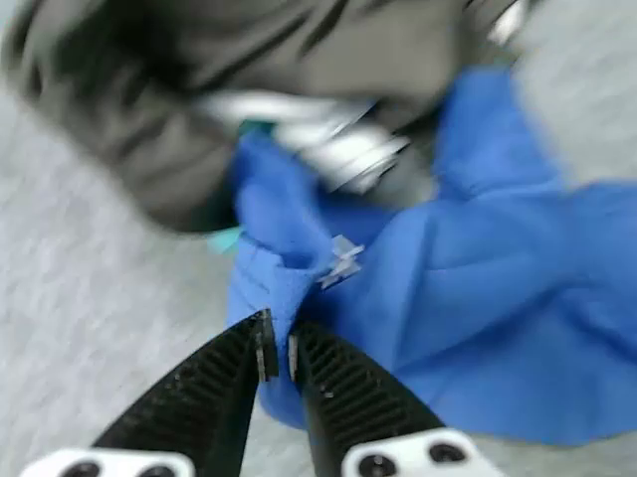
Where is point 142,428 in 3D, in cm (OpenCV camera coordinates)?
(-3.0, 3.5, 8.2)

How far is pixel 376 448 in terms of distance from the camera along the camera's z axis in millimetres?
75

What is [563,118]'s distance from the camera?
25.9 centimetres

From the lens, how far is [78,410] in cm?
25.5

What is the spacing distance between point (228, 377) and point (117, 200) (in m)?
0.19

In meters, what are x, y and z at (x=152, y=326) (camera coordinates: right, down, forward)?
(-0.088, 0.052, 0.257)

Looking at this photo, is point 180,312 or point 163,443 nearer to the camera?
point 163,443

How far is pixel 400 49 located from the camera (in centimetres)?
20.4

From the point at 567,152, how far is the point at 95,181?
0.27 m

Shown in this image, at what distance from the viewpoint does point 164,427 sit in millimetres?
82

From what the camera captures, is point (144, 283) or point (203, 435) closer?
point (203, 435)

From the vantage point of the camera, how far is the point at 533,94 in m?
0.26

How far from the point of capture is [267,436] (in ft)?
0.83

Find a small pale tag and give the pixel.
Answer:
(340, 260)

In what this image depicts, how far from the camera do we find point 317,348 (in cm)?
11.2

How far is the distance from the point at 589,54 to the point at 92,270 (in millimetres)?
311

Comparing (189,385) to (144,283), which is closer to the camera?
(189,385)

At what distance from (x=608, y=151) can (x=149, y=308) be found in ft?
0.90
